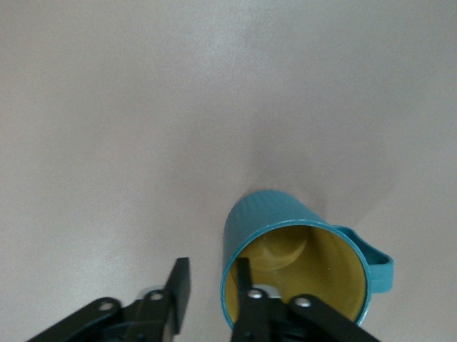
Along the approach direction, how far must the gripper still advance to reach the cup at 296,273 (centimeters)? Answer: Approx. 4.7 cm.
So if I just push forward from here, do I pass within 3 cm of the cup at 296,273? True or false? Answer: False.
